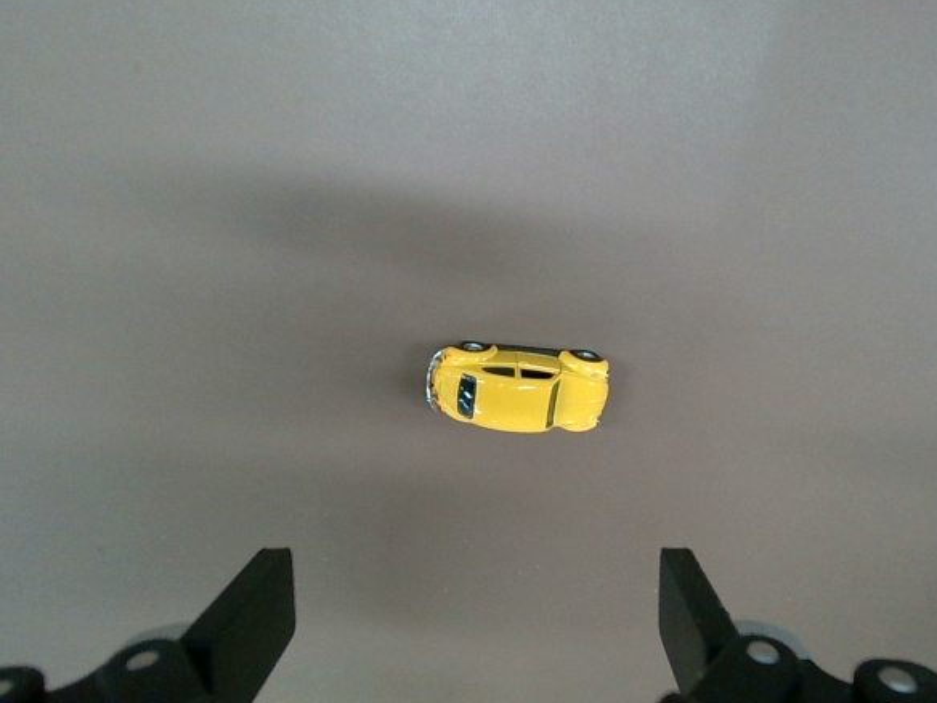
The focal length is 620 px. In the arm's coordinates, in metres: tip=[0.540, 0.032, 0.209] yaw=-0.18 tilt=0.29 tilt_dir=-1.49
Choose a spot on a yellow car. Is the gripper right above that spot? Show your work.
Yellow car: at (515, 389)
Where the gripper would land: (471, 297)
Offset right in the image ≈ 0.022 m
Offset up in the image ≈ -0.045 m
Image right, in the arm's axes = (cos(yaw), sin(yaw)) = (cos(-0.18), sin(-0.18)) = (0.984, -0.179)
Image up, in the arm's axes = (-sin(yaw), cos(yaw)) = (0.179, 0.984)
Move = offset right × image right + offset up × image up = 0.022 × (0.984, -0.179) + (-0.045) × (0.179, 0.984) = (0.014, -0.048) m
New position = tip + move = (0.540, 0.032) + (0.014, -0.048) = (0.554, -0.016) m
Distance to move = √(0.014² + (-0.048)²) = 0.050 m
Lined up (within 0.02 m)? 0.050 ≥ 0.02, so no
